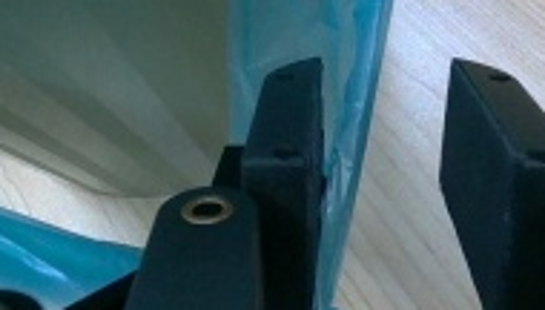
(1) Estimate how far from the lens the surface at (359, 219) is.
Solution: 209mm
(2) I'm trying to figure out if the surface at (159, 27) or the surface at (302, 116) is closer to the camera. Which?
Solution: the surface at (302, 116)
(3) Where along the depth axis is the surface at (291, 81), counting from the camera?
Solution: 96mm
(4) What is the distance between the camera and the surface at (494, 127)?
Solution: 80mm
